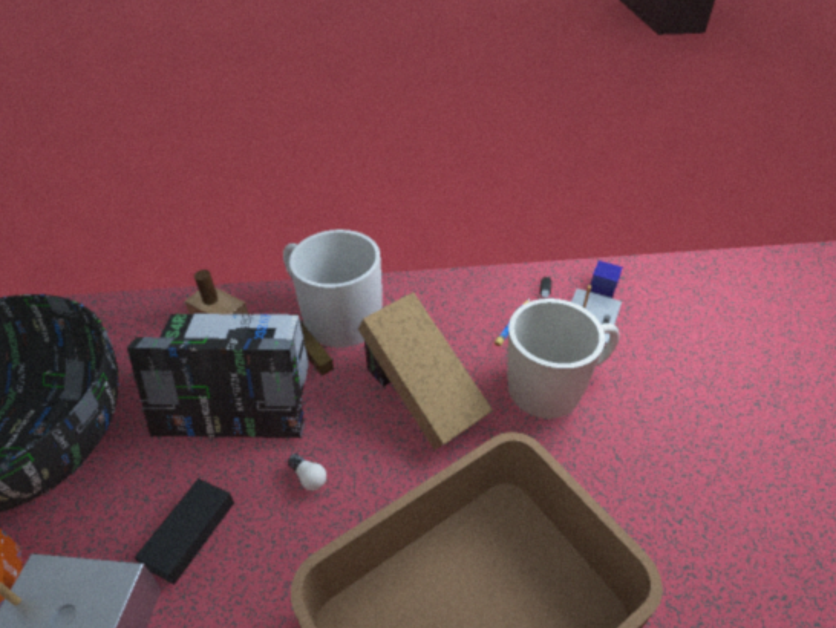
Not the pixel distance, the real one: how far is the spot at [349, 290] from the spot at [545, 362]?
approximately 0.215 meters
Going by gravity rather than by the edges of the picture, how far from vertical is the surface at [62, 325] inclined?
approximately 12°
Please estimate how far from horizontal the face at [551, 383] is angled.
approximately 86°
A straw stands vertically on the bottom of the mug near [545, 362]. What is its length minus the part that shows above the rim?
approximately 0.085 meters
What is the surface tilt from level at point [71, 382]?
approximately 44°
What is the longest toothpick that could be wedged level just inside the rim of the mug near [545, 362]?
approximately 0.082 meters
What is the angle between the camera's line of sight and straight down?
approximately 45°
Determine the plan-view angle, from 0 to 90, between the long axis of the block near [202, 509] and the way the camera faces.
approximately 26°
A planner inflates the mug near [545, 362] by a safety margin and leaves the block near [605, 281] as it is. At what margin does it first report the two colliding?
approximately 0.116 meters
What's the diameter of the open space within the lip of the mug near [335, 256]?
approximately 0.090 meters
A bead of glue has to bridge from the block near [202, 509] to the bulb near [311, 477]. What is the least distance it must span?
approximately 0.054 meters
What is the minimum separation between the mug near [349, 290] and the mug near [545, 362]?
approximately 0.155 meters
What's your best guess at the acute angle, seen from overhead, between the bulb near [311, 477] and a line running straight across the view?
approximately 40°
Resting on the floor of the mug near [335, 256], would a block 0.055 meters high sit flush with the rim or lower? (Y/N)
Y
